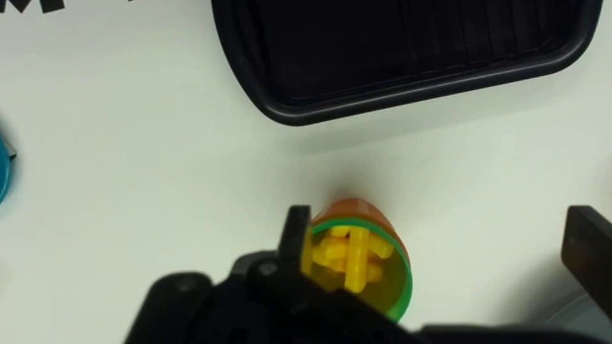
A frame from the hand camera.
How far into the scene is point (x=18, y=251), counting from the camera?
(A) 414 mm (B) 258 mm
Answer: (A) 414 mm
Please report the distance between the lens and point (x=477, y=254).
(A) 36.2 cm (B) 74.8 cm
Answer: (A) 36.2 cm
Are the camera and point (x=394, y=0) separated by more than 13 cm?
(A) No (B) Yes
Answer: (B) Yes
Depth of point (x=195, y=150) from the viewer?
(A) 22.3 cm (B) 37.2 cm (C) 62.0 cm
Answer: (B) 37.2 cm
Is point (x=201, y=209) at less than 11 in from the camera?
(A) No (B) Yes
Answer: (A) No
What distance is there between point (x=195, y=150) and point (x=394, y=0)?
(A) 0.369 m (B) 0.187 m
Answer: (B) 0.187 m
